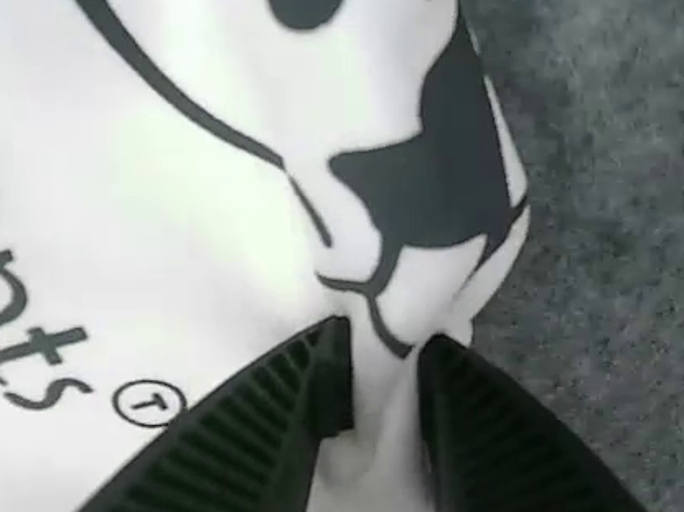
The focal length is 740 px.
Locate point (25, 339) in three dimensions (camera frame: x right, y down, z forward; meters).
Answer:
(-0.055, 0.014, 0.137)

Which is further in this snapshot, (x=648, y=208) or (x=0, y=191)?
(x=648, y=208)

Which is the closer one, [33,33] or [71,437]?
[33,33]

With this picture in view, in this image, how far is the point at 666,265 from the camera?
165mm

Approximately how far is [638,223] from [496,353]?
43 mm

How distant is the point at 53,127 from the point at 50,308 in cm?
3.2

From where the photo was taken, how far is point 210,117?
0.127m

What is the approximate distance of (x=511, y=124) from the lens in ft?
0.489

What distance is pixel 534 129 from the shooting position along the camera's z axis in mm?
150

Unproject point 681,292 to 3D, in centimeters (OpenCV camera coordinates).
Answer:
(7.9, 0.9, 16.8)

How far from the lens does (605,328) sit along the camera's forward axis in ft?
0.550

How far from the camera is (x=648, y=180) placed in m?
0.157

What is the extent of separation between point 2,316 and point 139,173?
3.5cm

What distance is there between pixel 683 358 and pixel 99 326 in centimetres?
13.0

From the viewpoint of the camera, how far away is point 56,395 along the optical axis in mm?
141

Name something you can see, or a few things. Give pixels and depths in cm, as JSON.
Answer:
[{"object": "white shirt", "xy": [187, 129], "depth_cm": 12.8}]

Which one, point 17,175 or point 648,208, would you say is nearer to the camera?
point 17,175

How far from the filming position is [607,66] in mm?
148
